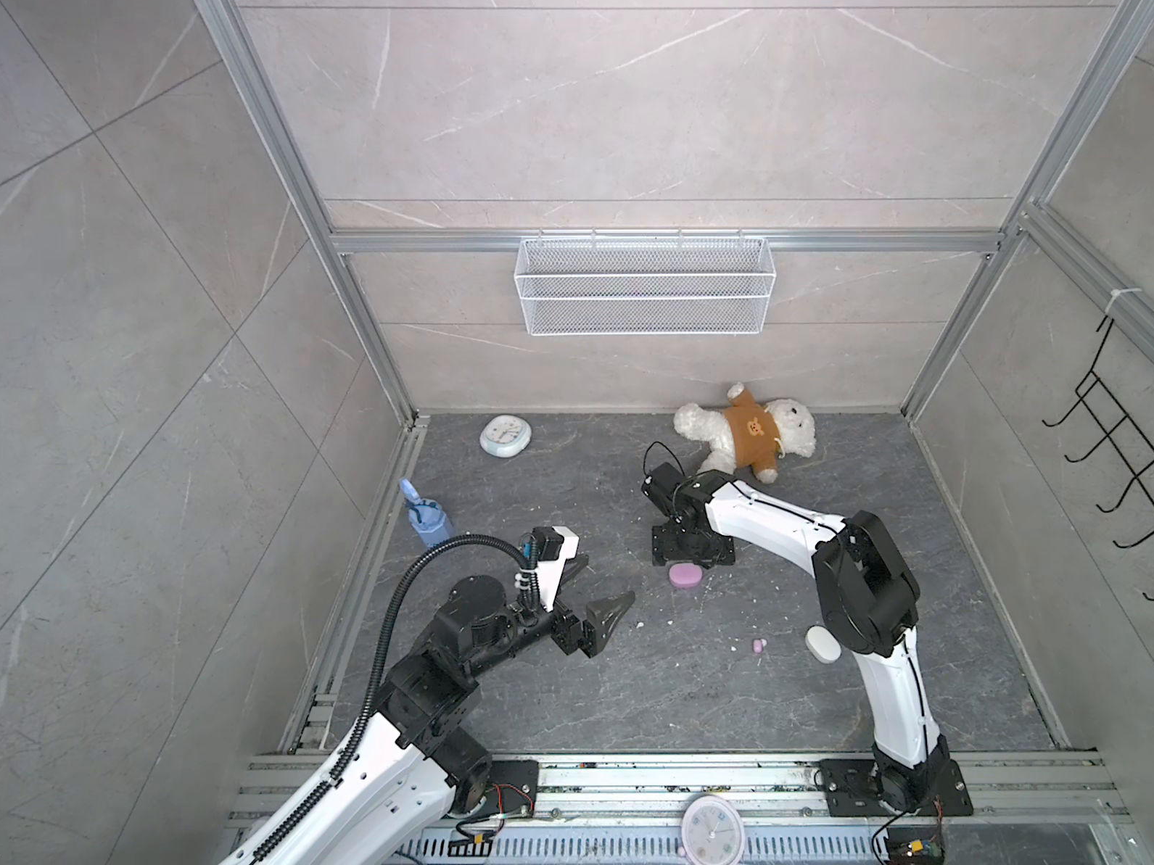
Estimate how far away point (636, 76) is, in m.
0.759
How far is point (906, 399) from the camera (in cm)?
125.1
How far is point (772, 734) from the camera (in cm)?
80.0
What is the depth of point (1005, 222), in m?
0.924
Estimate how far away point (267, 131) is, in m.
0.786
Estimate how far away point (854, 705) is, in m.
0.825
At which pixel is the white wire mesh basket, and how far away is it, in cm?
(558, 272), 93.9 cm
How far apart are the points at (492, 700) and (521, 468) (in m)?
0.470
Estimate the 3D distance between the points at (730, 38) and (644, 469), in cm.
72.9
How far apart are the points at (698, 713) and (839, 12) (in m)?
1.013
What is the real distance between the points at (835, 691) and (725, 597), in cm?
22.5
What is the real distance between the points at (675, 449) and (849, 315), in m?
0.451
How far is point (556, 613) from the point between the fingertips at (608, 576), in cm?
10.9
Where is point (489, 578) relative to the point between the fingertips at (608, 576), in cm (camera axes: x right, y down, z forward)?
-11.6, -2.9, -14.2
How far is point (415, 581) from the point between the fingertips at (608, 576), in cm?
26.5
